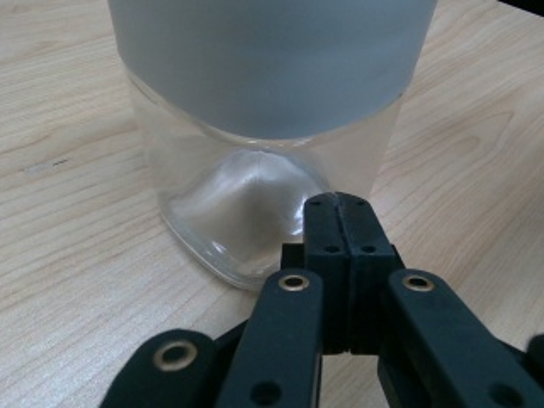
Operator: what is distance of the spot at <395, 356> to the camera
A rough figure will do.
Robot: About 7 centimeters
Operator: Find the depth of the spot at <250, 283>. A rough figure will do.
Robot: About 19 centimeters
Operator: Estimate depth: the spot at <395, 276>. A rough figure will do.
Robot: About 7 centimeters
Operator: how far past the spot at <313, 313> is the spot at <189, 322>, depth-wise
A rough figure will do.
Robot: About 11 centimeters
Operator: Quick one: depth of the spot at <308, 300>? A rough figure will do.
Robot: About 7 centimeters
